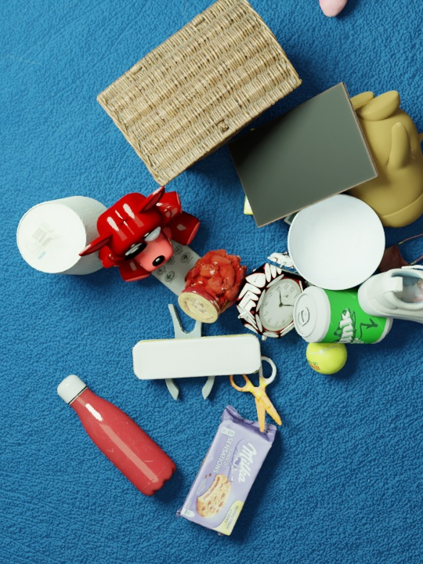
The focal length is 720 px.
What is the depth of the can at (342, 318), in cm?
112.5
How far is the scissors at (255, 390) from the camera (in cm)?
118.7
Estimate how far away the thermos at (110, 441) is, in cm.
119.9
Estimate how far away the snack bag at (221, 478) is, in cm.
120.0
